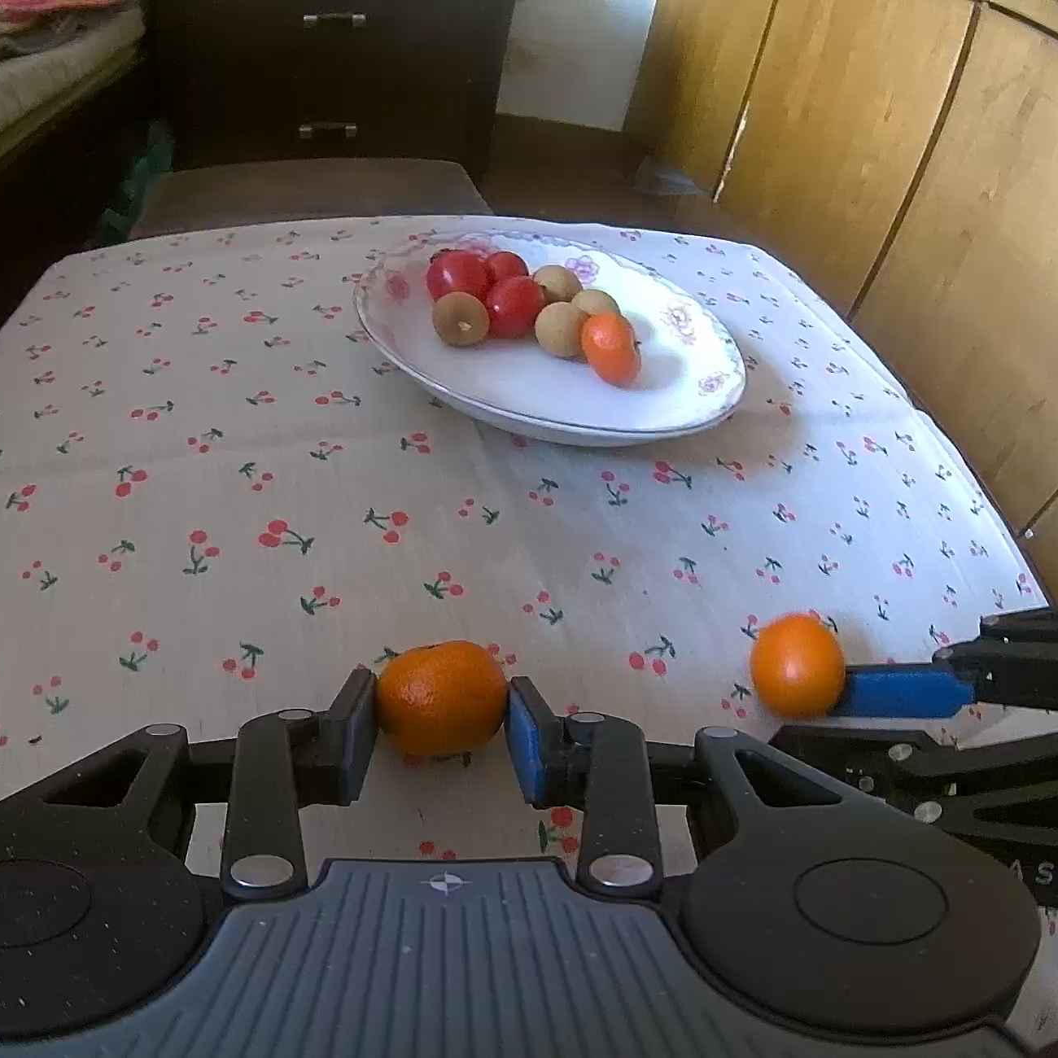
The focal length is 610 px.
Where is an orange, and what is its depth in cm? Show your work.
Pixel: (439, 699)
Endpoints: (441, 643), (441, 755)
Size in the image = 755 - 643 = 112 px
Physical size ~ 2.6 cm
Distance = focal length * physical size / size in the image = 610 * 2.6 / 112 = 14.2 cm
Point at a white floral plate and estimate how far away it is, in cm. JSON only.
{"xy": [688, 387], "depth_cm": 26.4}
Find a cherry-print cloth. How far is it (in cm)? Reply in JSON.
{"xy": [182, 501], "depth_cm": 20.4}
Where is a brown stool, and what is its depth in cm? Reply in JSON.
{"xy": [254, 192], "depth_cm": 40.2}
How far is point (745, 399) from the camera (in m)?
0.290
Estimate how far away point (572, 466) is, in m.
0.240
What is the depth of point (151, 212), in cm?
37.6
